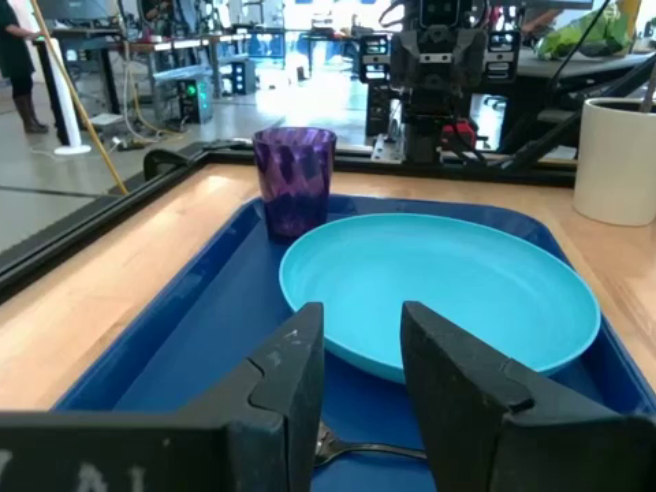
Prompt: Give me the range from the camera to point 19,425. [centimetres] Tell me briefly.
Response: Roughly 3.5 cm from the viewpoint.

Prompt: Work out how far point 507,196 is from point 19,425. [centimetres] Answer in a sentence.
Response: The distance is about 67.1 cm.

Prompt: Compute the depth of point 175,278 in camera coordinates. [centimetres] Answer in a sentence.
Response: It's roughly 37.7 cm from the lens.

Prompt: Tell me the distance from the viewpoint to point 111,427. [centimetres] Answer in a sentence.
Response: That's 3.4 cm.

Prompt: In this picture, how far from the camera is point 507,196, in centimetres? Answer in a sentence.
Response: The depth is 63.7 cm.

